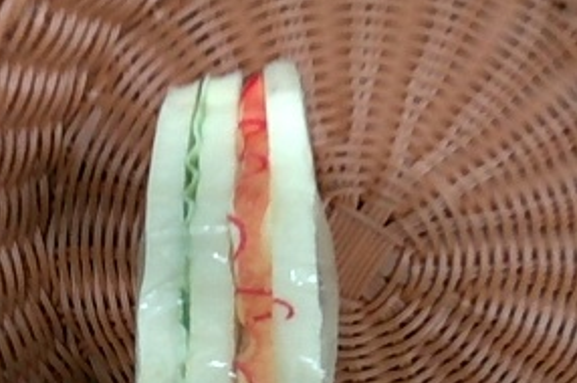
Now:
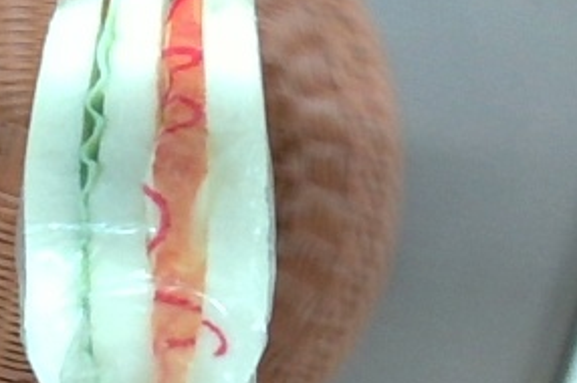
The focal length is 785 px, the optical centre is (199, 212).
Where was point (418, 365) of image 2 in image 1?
out of view
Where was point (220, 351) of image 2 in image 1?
moved
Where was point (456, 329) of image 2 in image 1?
out of view
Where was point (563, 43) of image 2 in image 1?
out of view
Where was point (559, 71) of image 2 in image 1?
out of view
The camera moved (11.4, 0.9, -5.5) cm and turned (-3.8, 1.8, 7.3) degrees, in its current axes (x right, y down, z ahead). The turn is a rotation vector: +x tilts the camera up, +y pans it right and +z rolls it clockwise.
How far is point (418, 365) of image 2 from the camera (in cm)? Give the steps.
Same point in image 1: out of view, so can't triangulate
Estimated depth ≈ 37.8 cm
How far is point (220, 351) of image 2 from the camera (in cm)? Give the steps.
Same point in image 1: it moved, so can't triangulate
Estimated depth ≈ 13.9 cm
